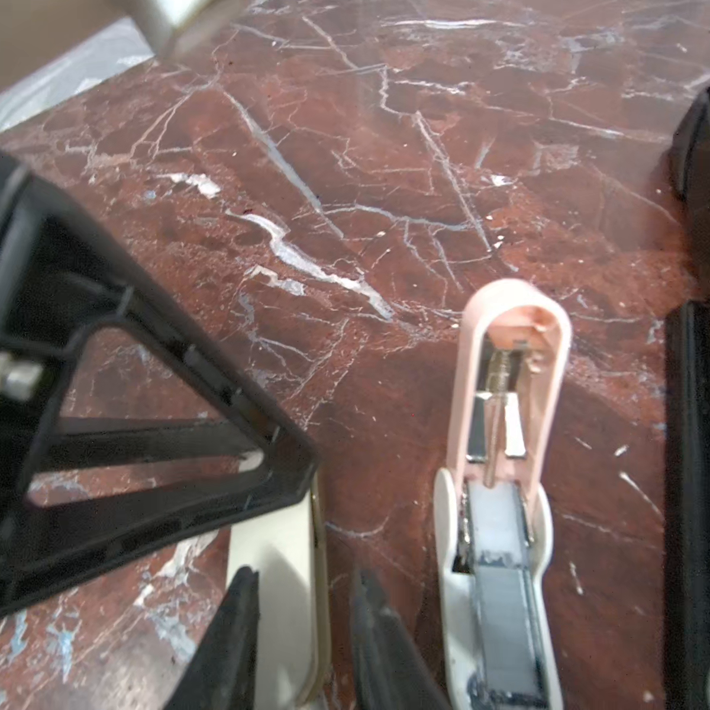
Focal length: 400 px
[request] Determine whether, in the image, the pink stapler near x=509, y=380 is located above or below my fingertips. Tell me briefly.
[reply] In the image, the pink stapler near x=509, y=380 is above the fingertips.
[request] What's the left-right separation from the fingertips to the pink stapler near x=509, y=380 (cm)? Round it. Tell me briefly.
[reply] I'd say 6 centimetres right.
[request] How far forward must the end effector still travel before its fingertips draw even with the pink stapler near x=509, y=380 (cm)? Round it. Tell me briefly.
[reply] Roughly 3 centimetres ahead of the tips.
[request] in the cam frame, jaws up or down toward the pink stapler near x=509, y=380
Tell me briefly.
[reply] In the picture, up.
